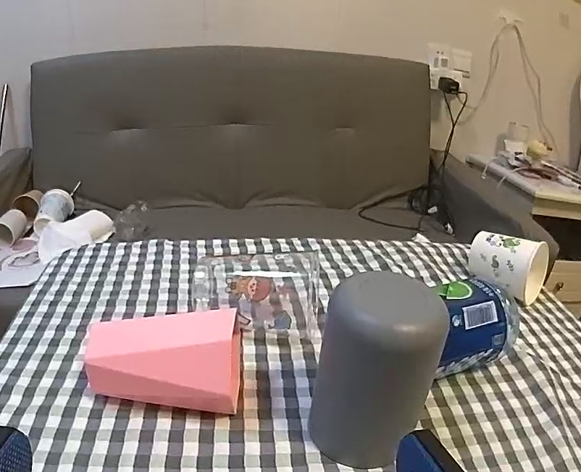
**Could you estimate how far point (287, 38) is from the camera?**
Somewhere near 1.250 m.

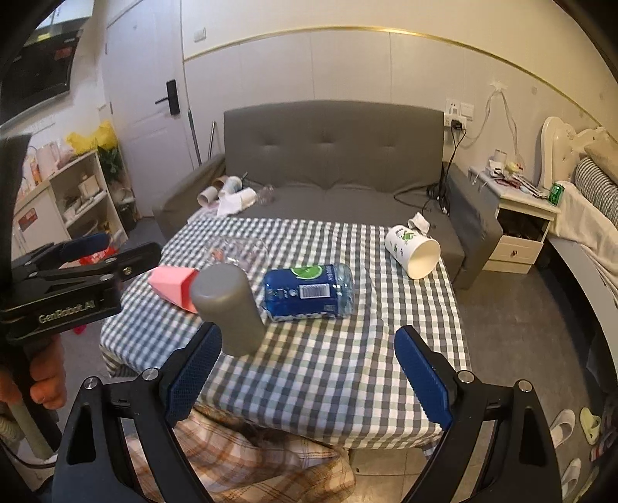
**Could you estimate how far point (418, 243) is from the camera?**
Somewhere near 0.333 m.

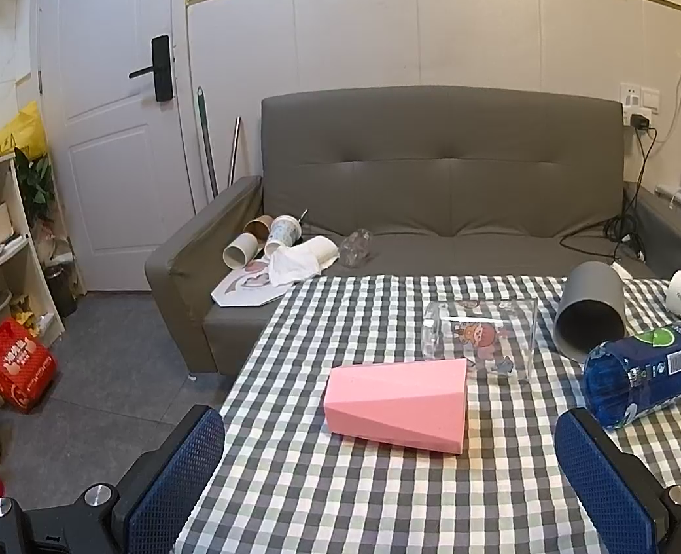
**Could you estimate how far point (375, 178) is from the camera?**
Somewhere near 1.191 m.

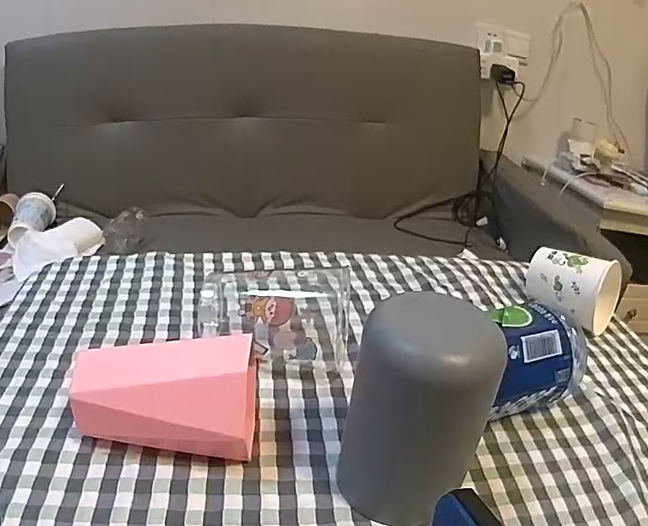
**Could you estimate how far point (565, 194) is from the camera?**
Somewhere near 1.307 m.

